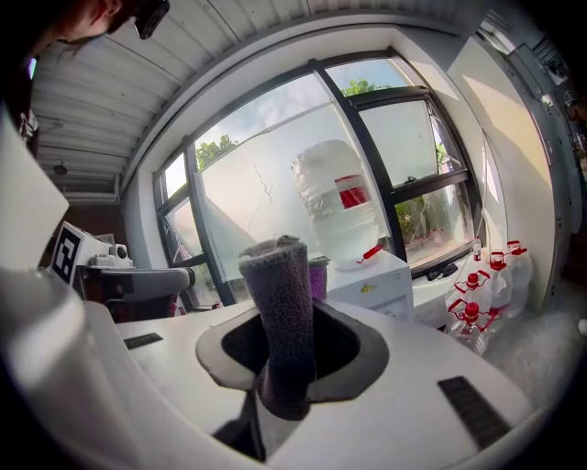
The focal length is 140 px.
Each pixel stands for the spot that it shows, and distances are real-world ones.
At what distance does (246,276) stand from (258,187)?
1.24m

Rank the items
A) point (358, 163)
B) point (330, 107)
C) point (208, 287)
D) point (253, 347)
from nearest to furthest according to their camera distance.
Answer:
1. point (253, 347)
2. point (358, 163)
3. point (330, 107)
4. point (208, 287)

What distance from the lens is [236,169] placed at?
1.23 metres

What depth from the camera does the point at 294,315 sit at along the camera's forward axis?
2.70 inches

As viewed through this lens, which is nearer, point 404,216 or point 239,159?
point 404,216

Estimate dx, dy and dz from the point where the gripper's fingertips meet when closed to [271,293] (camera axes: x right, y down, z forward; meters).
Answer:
(-0.005, -0.022, -0.041)

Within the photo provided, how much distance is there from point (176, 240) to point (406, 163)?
2859 millimetres

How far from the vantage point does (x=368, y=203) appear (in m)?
0.43

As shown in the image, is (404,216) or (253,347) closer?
(253,347)

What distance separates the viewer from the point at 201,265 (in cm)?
155.2

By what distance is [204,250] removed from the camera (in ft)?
4.37

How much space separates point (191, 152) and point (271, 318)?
202.4 centimetres

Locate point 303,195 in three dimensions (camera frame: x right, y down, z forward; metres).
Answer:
(0.032, -0.137, 0.517)

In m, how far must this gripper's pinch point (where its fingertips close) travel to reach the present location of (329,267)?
0.53

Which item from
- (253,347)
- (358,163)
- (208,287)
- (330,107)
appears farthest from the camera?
(208,287)

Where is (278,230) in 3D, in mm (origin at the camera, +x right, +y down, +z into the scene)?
(-141, -10, 1193)

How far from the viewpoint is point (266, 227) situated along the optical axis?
4.000 ft

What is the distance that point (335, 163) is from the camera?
0.42 meters

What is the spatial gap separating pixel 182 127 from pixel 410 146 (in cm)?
235.3

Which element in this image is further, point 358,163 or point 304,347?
point 358,163

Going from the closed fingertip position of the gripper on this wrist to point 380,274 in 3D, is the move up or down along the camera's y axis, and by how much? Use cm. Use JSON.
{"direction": "down", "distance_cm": 7.9}

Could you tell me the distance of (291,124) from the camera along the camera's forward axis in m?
1.05

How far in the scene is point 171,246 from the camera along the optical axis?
5.410ft

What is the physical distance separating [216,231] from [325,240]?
4.269 ft

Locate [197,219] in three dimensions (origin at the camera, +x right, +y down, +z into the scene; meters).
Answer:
(-1.039, -0.131, 1.315)

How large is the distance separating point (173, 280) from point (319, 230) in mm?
433

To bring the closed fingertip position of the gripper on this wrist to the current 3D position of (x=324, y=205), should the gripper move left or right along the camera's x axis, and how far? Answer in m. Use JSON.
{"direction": "right", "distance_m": 0.103}
